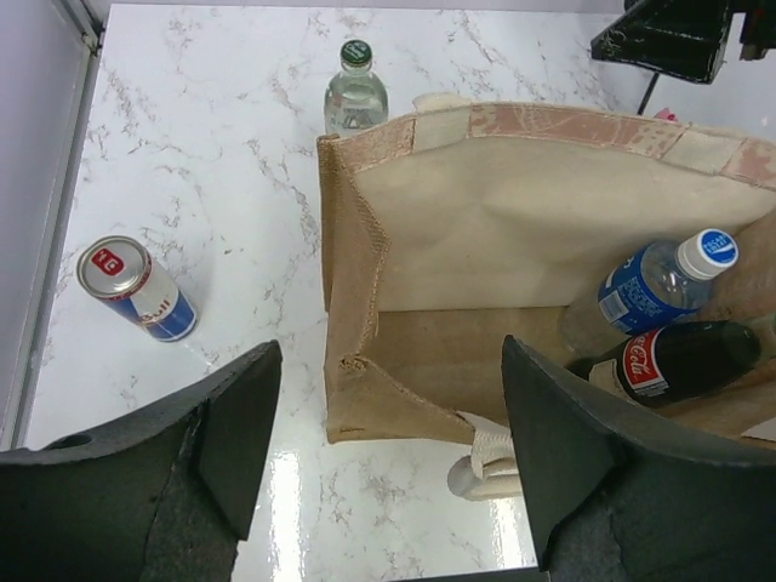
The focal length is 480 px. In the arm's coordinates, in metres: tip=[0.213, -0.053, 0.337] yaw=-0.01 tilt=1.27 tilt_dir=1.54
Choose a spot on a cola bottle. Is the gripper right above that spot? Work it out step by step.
Cola bottle: pixel (673, 364)
Where the gripper would land: (368, 443)
Offset right in the image ≈ 0.213 m
Offset up in the image ≈ 0.040 m
Image right, in the arm's axes = (cos(yaw), sin(yaw)) = (cos(-0.01), sin(-0.01)) = (1.000, -0.010)
Image up, in the arm's axes = (-sin(yaw), cos(yaw)) = (0.010, 1.000)
Move = offset right * image right + offset up * image up = 0.213 * (1.000, -0.010) + 0.040 * (0.010, 1.000) = (0.213, 0.038) m
New position = tip + move = (0.213, -0.053) + (0.213, 0.038) = (0.426, -0.015) m
Length of the move = sqrt(0.213^2 + 0.038^2) = 0.216 m
Lined up (within 0.02 m)? 0.216 >= 0.02, so no
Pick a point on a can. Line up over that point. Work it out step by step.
Can: pixel (136, 289)
Where the gripper would land: (368, 443)
Offset right in the image ≈ -0.181 m
Offset up in the image ≈ 0.101 m
Image right, in the arm's axes = (cos(yaw), sin(yaw)) = (cos(-0.01), sin(-0.01)) = (1.000, -0.010)
Image up, in the arm's axes = (-sin(yaw), cos(yaw)) = (0.010, 1.000)
Move = offset right * image right + offset up * image up = -0.181 * (1.000, -0.010) + 0.101 * (0.010, 1.000) = (-0.180, 0.103) m
New position = tip + move = (0.213, -0.053) + (-0.180, 0.103) = (0.033, 0.050) m
Length of the move = sqrt((-0.180)^2 + 0.103^2) = 0.207 m
Lined up to begin with (within 0.02 m)? 0.207 >= 0.02, so no
